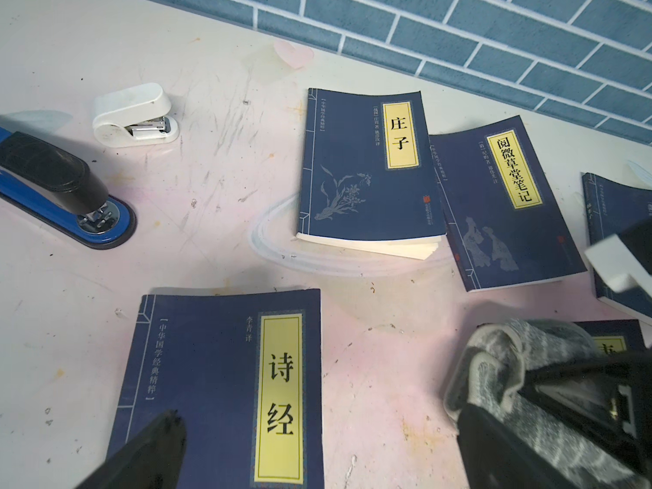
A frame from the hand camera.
If this photo were flipped upside down, would the blue stapler at pixel (x=42, y=179) appear below the dark blue book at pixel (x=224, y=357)?
a) no
b) yes
b

The arm sets a ruler down so it separates the dark blue book from the blue stapler at pixel (x=42, y=179). Which side of the ruler is the blue stapler at pixel (x=42, y=179) on in the image, right or left?
a) left
b) right
a

If the image is read out row by row starting from the top, is the small white stapler at pixel (x=132, y=121) reached after the dark blue book?
a) yes
b) no
b

If an outpainting tool extended the scene outward past the blue stapler at pixel (x=42, y=179), away from the dark blue book, which border would grow, right or left?
a) right
b) left
b

If the camera were rotated 180 degrees about its viewing axis, would the small white stapler at pixel (x=132, y=121) appear to the right of the gripper?
a) no
b) yes
b

Relative to the grey cloth at pixel (x=508, y=349), is steering to the right a move toward or away from it?
a) toward
b) away from
a

